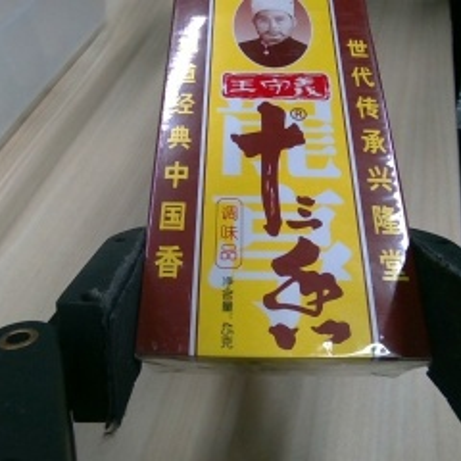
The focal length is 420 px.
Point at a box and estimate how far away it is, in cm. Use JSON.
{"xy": [279, 285], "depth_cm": 8.5}
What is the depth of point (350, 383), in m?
0.153
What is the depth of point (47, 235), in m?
0.178
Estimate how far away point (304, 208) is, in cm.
9.1
